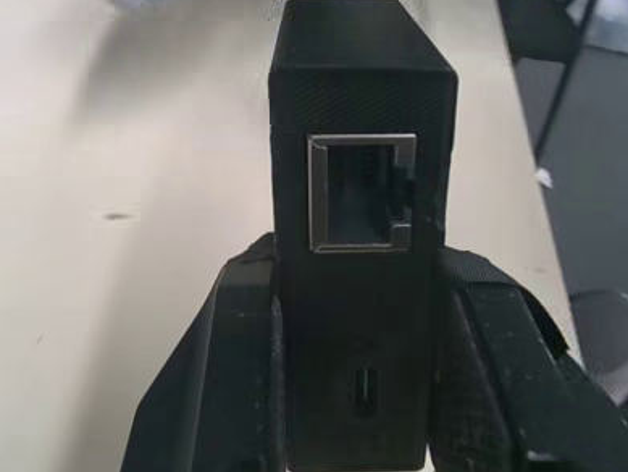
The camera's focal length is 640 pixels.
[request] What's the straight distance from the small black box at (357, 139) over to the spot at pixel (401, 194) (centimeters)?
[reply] 0.9 cm
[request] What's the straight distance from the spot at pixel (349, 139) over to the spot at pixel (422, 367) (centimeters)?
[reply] 3.2 cm
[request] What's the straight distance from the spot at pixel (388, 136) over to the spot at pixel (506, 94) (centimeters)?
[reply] 27.4 cm
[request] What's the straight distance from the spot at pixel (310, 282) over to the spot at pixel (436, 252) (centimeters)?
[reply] 1.6 cm
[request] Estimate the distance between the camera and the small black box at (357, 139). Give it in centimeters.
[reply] 7.7 cm
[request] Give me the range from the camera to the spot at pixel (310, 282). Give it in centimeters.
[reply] 8.1 cm
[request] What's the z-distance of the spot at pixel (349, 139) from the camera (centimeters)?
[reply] 7.7 cm
